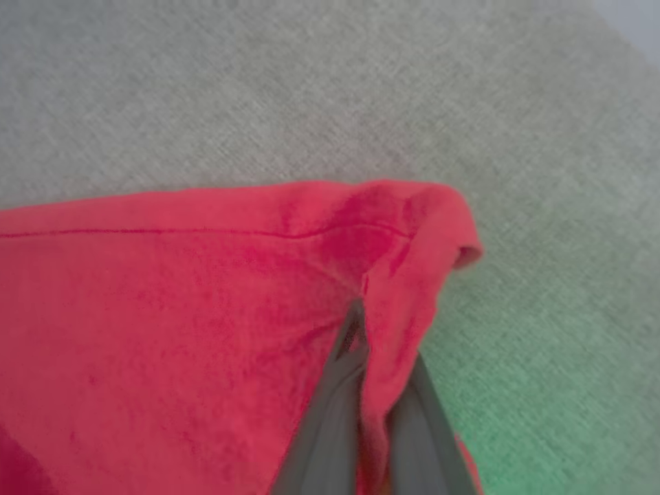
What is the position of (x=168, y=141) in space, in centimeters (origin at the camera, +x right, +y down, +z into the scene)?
(-5.6, -3.6, 12.4)

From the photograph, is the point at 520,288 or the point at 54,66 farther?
the point at 54,66

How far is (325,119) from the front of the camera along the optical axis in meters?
0.12

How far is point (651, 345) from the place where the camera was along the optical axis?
0.10m

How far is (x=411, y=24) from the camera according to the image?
0.12 m

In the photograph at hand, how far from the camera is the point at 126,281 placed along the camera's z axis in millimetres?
115

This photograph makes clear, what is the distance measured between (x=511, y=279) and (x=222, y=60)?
126 mm

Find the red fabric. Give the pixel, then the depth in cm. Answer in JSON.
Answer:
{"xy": [133, 309], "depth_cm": 11.6}

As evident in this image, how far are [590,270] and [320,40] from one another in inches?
4.85

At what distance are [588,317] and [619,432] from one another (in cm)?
3.7

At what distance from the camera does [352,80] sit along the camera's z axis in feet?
0.39

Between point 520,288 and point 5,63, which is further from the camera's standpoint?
point 5,63

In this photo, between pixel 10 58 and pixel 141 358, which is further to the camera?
pixel 10 58

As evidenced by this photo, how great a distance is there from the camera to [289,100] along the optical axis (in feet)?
0.40

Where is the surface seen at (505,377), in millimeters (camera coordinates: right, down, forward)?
(57, 42, 106)

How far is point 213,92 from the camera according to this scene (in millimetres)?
124

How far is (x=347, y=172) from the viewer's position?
11.6 cm

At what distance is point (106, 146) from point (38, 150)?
26mm
